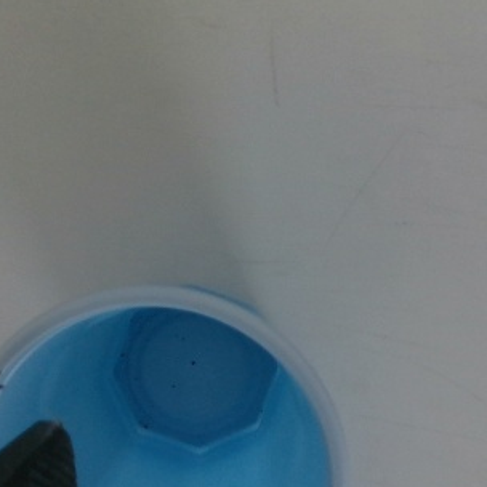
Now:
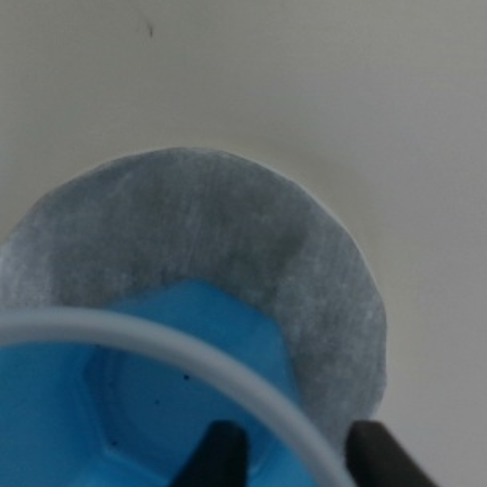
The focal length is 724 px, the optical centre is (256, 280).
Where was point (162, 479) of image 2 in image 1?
on the gripper
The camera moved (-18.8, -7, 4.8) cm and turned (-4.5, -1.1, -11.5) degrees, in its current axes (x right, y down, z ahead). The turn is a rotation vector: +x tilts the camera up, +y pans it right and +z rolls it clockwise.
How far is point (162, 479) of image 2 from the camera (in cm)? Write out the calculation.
Match in image 1: it moves with the camera, so can't triangulate
Estimated depth ≈ 9.4 cm
